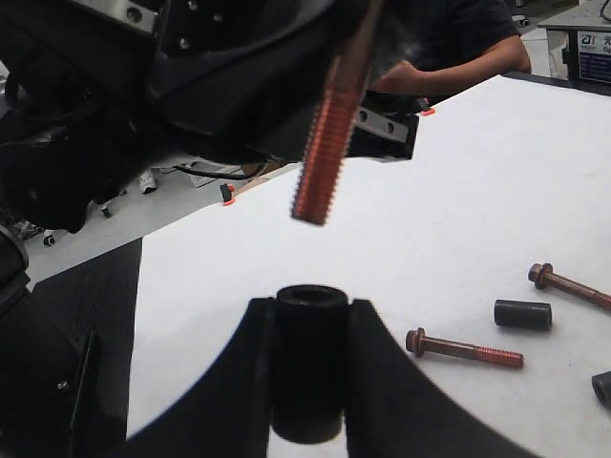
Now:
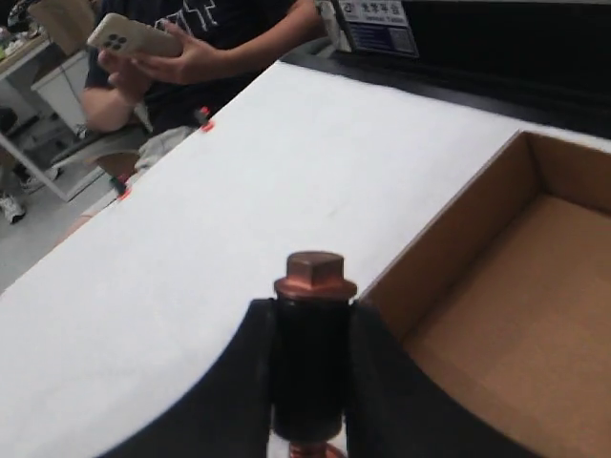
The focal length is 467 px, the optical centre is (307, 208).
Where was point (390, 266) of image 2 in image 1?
out of view
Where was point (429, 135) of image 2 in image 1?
out of view
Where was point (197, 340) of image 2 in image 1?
[452, 237]
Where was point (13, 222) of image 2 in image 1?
[145, 192]
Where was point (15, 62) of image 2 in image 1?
hidden
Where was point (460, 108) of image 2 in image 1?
out of view
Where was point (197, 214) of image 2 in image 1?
[429, 165]
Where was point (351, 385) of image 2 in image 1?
on the gripper
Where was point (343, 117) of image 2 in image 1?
[582, 116]
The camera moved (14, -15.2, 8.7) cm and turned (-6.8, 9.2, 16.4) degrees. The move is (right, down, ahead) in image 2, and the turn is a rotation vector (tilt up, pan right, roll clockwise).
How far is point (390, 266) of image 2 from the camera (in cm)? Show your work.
In image 1: out of view, so can't triangulate
Estimated depth ~ 24.8 cm
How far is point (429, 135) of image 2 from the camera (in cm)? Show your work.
In image 1: out of view, so can't triangulate
Estimated depth ~ 39.3 cm
